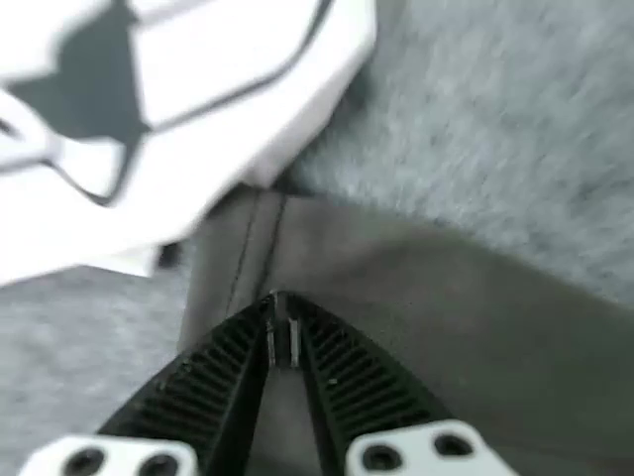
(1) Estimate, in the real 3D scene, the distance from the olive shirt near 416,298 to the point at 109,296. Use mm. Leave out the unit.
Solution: 84
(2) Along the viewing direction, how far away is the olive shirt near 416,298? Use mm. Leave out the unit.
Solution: 122
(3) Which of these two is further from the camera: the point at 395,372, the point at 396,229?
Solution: point at 396,229
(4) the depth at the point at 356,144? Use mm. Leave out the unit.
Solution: 119
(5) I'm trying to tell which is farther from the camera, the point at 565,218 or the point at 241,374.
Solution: point at 565,218
